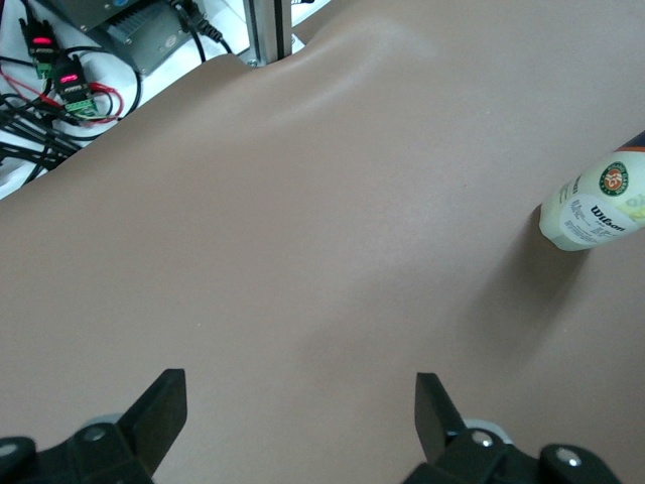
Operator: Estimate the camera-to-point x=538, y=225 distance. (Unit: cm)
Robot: 44.7
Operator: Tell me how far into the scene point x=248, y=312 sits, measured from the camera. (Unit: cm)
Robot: 39.8
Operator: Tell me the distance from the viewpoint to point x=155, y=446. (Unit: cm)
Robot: 12.4
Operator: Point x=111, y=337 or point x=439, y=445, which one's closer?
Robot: point x=439, y=445
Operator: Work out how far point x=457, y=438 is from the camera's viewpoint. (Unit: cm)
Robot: 10.9
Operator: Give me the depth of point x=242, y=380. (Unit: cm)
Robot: 37.8
